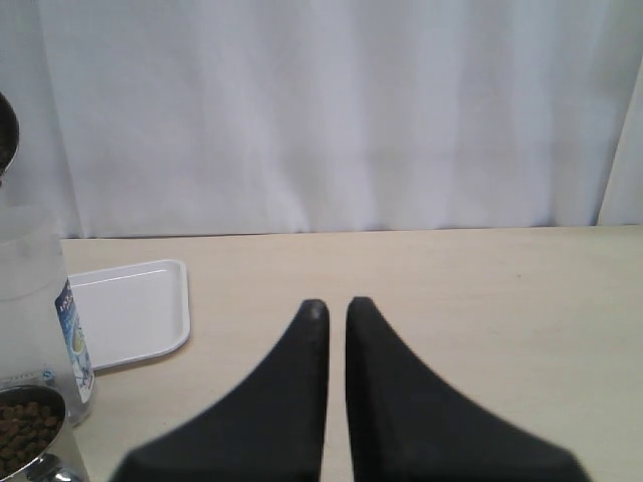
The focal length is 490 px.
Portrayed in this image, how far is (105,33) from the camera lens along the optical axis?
584mm

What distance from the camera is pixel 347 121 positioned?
62.5cm

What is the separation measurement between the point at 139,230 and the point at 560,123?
57.6 cm

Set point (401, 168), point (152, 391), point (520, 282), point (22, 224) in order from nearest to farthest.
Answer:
point (22, 224), point (152, 391), point (520, 282), point (401, 168)

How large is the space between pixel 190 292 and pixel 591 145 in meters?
0.525

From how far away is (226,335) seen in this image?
49.0 cm

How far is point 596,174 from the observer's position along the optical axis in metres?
0.650

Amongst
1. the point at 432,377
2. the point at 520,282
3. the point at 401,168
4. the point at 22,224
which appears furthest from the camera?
the point at 401,168

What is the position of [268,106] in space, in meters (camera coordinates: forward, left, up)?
(0.620, 0.064, 0.142)

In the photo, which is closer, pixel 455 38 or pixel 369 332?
pixel 369 332

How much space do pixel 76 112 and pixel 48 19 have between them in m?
0.110

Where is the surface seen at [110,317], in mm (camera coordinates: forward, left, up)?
(524, 221, -103)

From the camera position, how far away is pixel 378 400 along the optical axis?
7.2 cm

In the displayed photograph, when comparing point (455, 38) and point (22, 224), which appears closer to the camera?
point (22, 224)

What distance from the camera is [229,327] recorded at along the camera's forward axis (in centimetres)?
50.2

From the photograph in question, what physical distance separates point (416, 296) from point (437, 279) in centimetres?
4.6

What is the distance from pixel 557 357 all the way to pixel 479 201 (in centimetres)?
27.0

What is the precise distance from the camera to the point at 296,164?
653mm

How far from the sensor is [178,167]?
2.161ft

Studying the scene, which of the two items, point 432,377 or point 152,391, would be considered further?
point 152,391

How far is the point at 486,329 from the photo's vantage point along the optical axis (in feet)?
1.594

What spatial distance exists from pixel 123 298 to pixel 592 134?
1.958 feet

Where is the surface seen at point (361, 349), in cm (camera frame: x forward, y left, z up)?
(9.0, -0.7, -2.3)
